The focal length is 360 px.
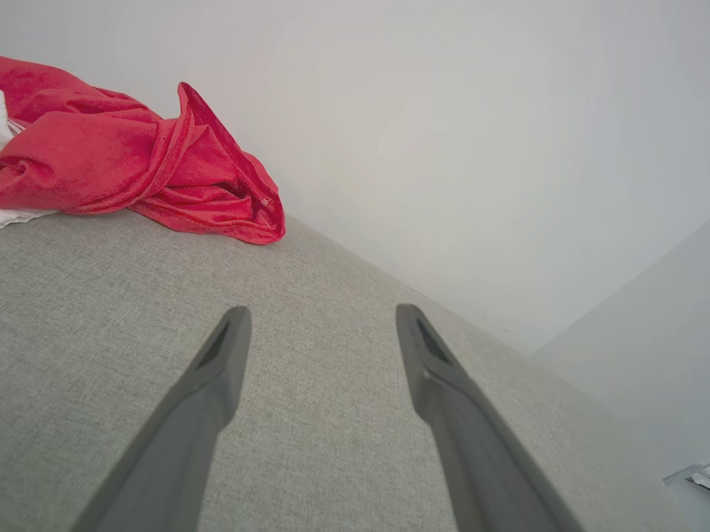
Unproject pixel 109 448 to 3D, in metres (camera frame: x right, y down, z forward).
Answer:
(-0.116, 0.087, 0.163)

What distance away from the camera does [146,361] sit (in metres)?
0.200

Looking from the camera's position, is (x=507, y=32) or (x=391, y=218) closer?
(x=507, y=32)

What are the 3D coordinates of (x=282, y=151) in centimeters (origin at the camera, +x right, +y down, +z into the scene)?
(-10.9, -17.2, 53.6)

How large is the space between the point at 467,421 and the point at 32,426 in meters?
0.191

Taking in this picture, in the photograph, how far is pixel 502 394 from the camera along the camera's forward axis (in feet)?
1.269

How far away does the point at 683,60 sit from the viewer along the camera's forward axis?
1.646ft

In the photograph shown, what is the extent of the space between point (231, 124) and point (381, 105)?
21.6 cm

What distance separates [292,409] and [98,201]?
7.69 inches

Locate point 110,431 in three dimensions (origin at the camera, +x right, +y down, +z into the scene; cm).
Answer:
(-11.9, 8.1, 16.8)

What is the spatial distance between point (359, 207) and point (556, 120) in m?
0.313

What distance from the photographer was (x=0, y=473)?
135 mm

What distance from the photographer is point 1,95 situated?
7.41 inches

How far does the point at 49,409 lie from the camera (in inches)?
6.25

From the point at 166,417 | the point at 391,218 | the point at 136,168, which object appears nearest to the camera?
the point at 166,417

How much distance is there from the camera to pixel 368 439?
0.822 ft

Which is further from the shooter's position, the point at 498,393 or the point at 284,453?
the point at 498,393

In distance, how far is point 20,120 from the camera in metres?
0.225

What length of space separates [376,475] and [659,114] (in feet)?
2.104

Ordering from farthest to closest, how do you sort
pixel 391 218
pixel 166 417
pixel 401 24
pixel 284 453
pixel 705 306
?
pixel 705 306 → pixel 391 218 → pixel 401 24 → pixel 284 453 → pixel 166 417

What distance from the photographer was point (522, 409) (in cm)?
38.5

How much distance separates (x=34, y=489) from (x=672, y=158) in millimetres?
820
